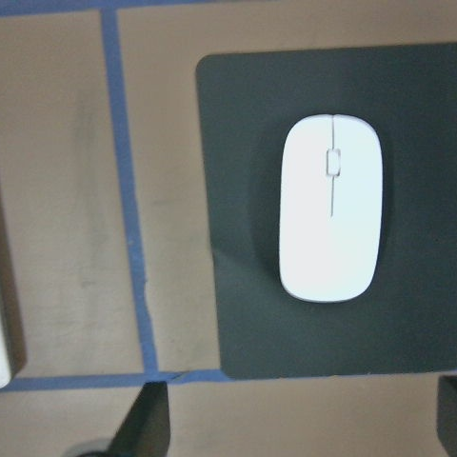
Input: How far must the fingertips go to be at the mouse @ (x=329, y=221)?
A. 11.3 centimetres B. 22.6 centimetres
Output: A. 11.3 centimetres
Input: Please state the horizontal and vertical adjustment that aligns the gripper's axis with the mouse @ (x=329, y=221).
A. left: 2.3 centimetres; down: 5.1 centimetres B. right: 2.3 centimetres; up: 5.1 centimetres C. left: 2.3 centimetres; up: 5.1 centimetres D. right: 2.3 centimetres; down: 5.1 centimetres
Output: B. right: 2.3 centimetres; up: 5.1 centimetres
